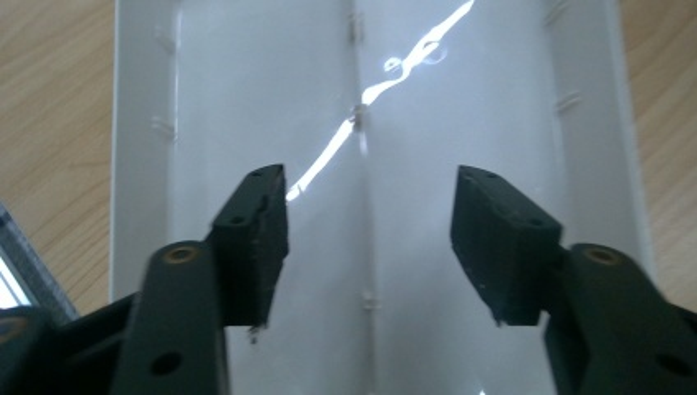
Input: Compute the depth of the spot at pixel (4,147) in camera coordinates. I need it in centimetres. Tell me briefly.
Output: 15.3 cm or so.
Input: Give the depth of the shallow white plastic rectangular tray @ (459,99) relative to the camera. I need it in centimetres. Tell me briefly.
Output: 14.9 cm.
Input: How long would a straight line from the spot at pixel (206,218) to the shallow white plastic rectangular tray @ (459,99) be? I need it in centimetres. Tell me briefly.
Output: Straight line: 11.7 cm.
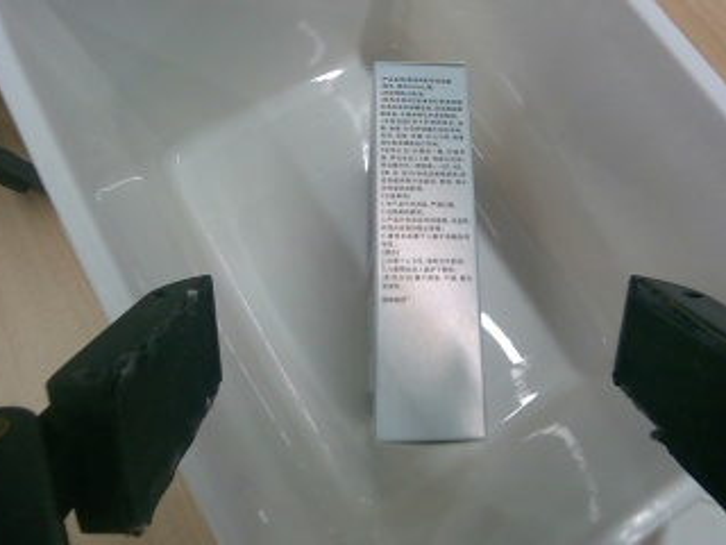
Input: Compute the depth of the carton @ (423,248) in camera coordinates. I need it in centimetres. Tell me briefly.
Output: 16.7 cm or so.
Input: Give the depth of the spot at pixel (375,332) relative to the camera. I need it in centimetres. Tell me briefly.
Output: 16.1 cm.
Input: How long would a straight line from the carton @ (423,248) to the spot at pixel (389,116) be? I need it in centimetres. Tell me briefly.
Output: Straight line: 5.1 cm.
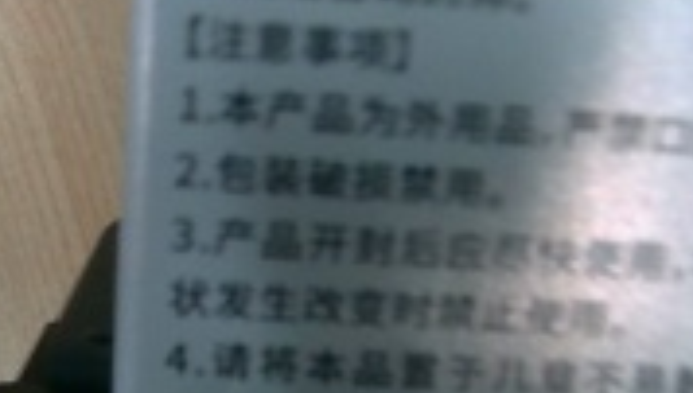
Input: Compute the depth of the spot at pixel (266,282) in camera coordinates. I need it in centimetres. Tell me briefly.
Output: 5.5 cm or so.
Input: Give the depth of the box @ (527,200) relative to the camera. I need it in centimetres. Tell me briefly.
Output: 5.6 cm.
Input: How long would a straight line from the box @ (527,200) to the spot at pixel (453,270) be? I need it in centimetres. Tell me briefly.
Output: Straight line: 0.7 cm.
